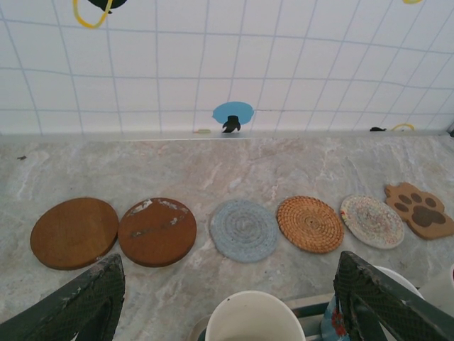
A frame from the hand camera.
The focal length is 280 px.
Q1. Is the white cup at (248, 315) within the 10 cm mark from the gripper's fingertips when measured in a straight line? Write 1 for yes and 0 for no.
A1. 0

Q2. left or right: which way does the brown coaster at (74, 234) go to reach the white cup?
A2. right

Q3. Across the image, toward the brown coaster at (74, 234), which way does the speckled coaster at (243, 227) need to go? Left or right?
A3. left

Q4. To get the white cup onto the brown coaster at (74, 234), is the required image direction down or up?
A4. up

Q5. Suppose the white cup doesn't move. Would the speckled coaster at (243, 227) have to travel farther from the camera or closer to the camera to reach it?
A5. closer

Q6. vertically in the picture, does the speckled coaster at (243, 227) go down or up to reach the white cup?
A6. down

